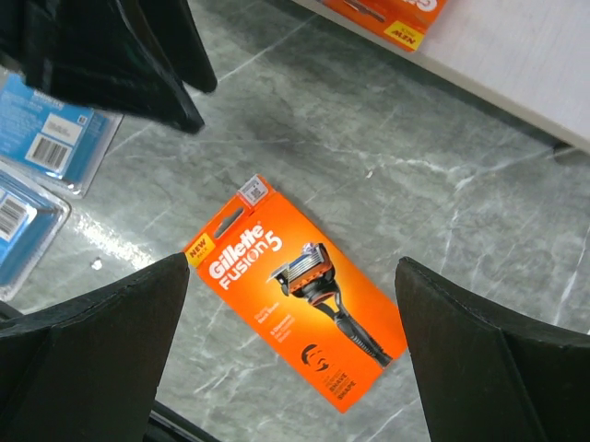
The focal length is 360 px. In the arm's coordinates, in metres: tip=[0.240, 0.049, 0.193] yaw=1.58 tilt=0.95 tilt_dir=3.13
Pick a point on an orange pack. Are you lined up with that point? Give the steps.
Orange pack: pixel (279, 272)
Where the gripper would land if it went straight down: (291, 254)
Gap right in the picture ≈ -0.010 m
Gap up in the picture ≈ -0.016 m
Picture right, in the arm's axes = (cos(yaw), sin(yaw)) = (cos(1.58), sin(1.58)) = (-0.009, 1.000)
Picture up, in the arm's axes = (-sin(yaw), cos(yaw)) = (-1.000, -0.009)
Move = gap right · picture right + gap up · picture up = -0.010 · (-0.009, 1.000) + (-0.016) · (-1.000, -0.009) = (0.016, -0.010) m
Target = tip + move = (0.240, 0.049) + (0.016, -0.010) = (0.256, 0.039) m
Distance to move = √(0.016² + (-0.010)²) = 0.019 m
Lined up (within 0.02 m)? 0.019 < 0.02, so yes
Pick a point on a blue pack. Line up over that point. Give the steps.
Blue pack: pixel (58, 138)
Where the gripper would land if it went straight down: (291, 254)
Gap right in the picture ≈ -0.203 m
Gap up in the picture ≈ 0.099 m
Picture right, in the arm's axes = (cos(yaw), sin(yaw)) = (cos(1.58), sin(1.58)) = (-0.009, 1.000)
Picture up, in the arm's axes = (-sin(yaw), cos(yaw)) = (-1.000, -0.009)
Move = gap right · picture right + gap up · picture up = -0.203 · (-0.009, 1.000) + 0.099 · (-1.000, -0.009) = (-0.097, -0.204) m
Target = tip + move = (0.240, 0.049) + (-0.097, -0.204) = (0.143, -0.155) m
Distance to move = √((-0.097)² + (-0.204)²) = 0.226 m
Lined up before moving (within 0.02 m)? 0.226 ≥ 0.02, so no
